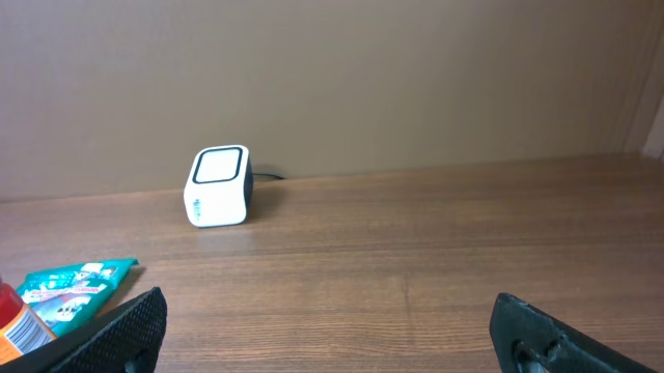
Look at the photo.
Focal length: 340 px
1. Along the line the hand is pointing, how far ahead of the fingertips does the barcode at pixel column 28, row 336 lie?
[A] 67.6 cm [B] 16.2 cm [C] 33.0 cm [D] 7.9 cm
[D] 7.9 cm
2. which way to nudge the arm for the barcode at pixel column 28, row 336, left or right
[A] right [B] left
[B] left
